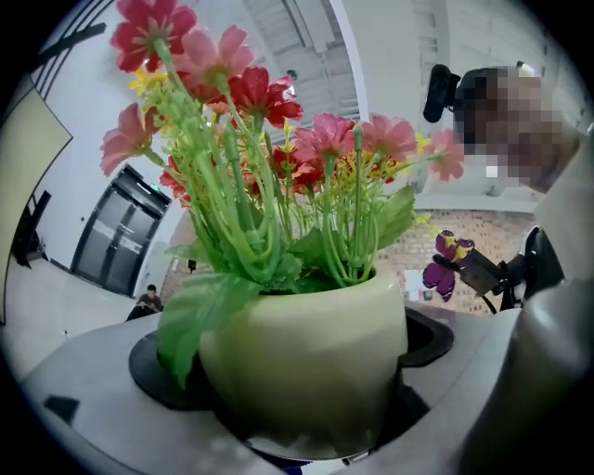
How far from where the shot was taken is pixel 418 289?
1124 millimetres

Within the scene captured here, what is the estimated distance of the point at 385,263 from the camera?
54.02 inches

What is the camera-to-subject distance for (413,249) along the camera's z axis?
131.9cm
